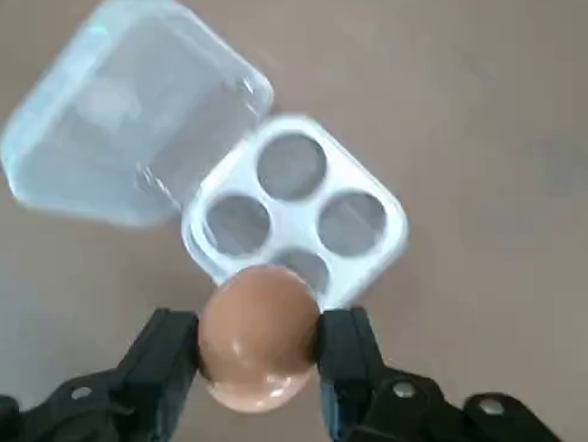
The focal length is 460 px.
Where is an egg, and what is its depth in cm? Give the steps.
Location: (257, 350)
Opposite edges: (258, 266), (258, 411)
Span in pixels = 411 - 266 = 145 px
True span ≈ 4.1 cm
Depth = focal length * true span / span in pixels = 460 * 4.1 / 145 = 13.0 cm
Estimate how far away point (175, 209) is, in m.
0.26
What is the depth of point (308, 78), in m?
0.28
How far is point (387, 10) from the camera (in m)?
0.27
